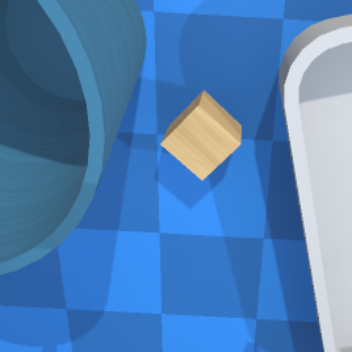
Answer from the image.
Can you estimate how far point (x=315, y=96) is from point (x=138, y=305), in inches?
5.7 inches
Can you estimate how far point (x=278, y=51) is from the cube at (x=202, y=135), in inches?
1.9 inches
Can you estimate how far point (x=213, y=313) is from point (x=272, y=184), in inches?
3.3 inches
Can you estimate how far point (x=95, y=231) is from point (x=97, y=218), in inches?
0.3 inches
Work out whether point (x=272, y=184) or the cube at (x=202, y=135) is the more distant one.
point (x=272, y=184)
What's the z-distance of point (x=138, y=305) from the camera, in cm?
25.5 centimeters
